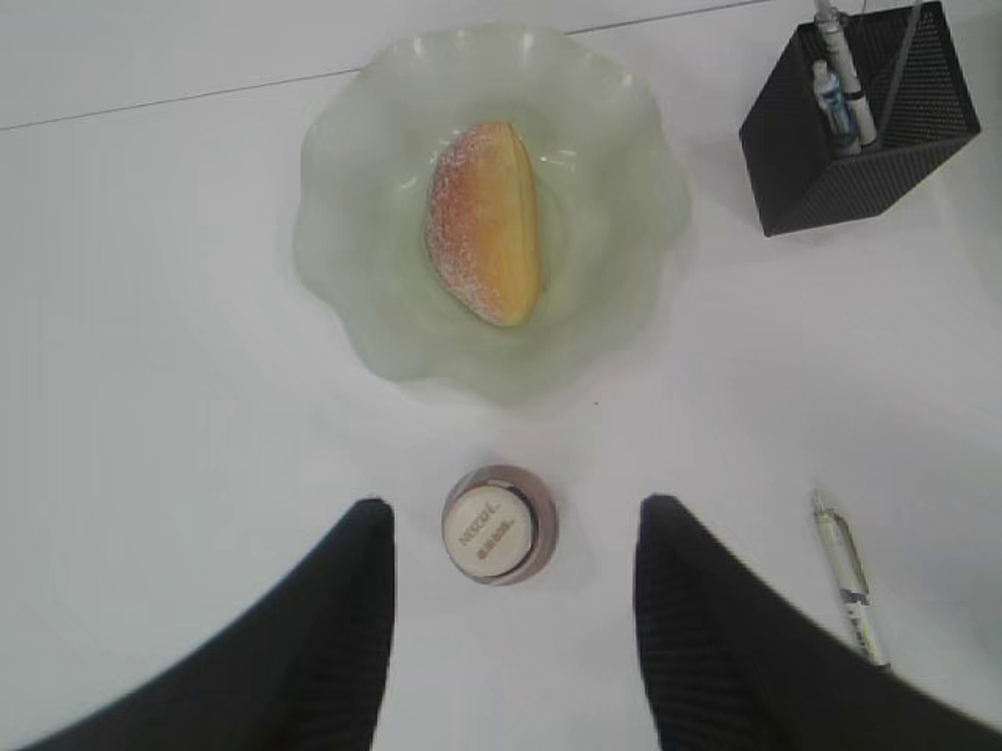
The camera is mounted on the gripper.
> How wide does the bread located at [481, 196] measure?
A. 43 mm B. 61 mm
B.
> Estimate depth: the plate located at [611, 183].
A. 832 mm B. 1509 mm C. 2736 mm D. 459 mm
D.
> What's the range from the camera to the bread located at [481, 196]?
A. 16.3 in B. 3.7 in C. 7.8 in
A.
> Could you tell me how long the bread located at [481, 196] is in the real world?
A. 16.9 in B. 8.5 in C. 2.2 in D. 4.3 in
D.
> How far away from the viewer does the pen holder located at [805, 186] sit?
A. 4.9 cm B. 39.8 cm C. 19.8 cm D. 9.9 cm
B.
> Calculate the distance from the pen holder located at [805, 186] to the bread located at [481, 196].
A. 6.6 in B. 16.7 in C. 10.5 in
A.
